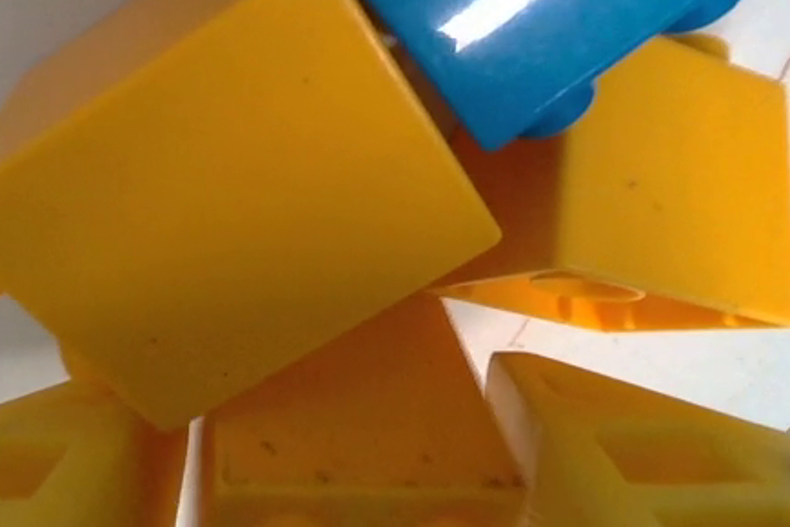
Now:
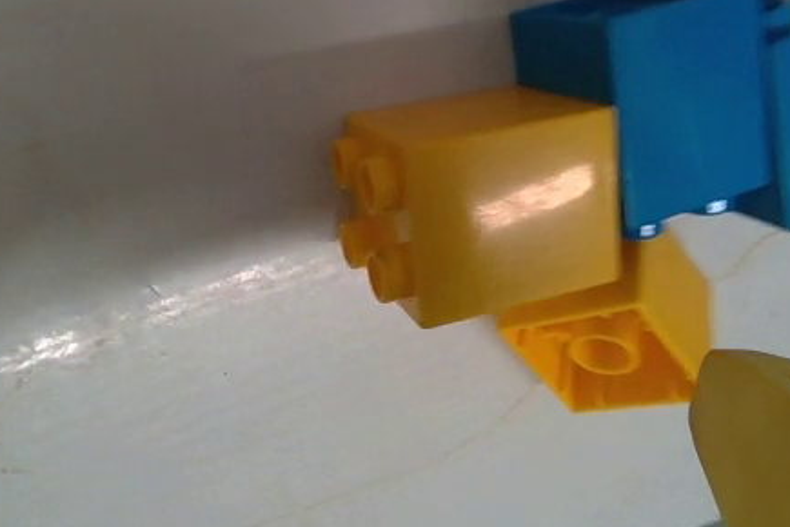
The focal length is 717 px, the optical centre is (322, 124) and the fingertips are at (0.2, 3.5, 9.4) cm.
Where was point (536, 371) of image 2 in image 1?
[518, 313]
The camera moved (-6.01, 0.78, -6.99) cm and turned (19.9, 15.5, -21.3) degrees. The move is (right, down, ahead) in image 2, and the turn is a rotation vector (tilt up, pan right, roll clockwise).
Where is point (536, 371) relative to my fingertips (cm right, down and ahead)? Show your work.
In image 1: (518, 313)
Lens distortion: small
With the camera's turn undone = (518, 313) rotated by (-19.9, -15.5, 21.3) degrees = (194, 640)
Disparity in x = 194 - 536 = -342 px
Pixels from centre = 194 - 322 = -128 px
Depth = (focal length × move right - pixels from centre × move ahead) / disparity = (717 × (-6.01) - (-128) × (-6.99)) / (-342) = (-4309.17 - 894.72) / (-342) = -5203.89 / (-342) = 15.2 cm
Right of the camera = (x - centre x) × depth / focal length = (536 - 322) × 15.2 / 717 = 4.5 cm
Down from the camera = (y - centre y) × depth / focal length = (371 - 124) × 15.2 / 717 = 5.2 cm
Offset = (right, down, depth) - fingertips = (4.5, 5.2, 15.2) - (0.2, 3.5, 9.4) = (4.3, 1.7, 5.8) cm
Between the fingers? no
